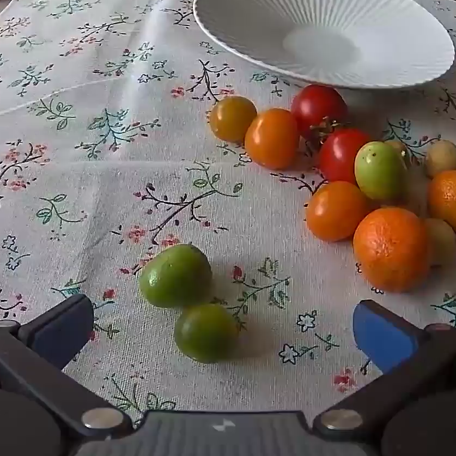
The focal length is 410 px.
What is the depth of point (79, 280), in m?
0.200
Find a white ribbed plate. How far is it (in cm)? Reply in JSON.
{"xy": [236, 8], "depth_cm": 31.0}
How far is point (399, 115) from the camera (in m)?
0.270
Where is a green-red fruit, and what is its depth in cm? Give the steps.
Pixel: (381, 170)
Edge pixels: (377, 200), (383, 142)
Span in pixels = √((383 − 377)² + (200 − 142)²) = 58 px
True span ≈ 2.9 cm
Distance from the camera = focal length × true span ÷ span in pixels = 410 × 2.9 ÷ 58 = 20.5 cm
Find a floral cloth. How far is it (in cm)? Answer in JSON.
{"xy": [44, 161], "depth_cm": 24.9}
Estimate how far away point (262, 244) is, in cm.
21.5
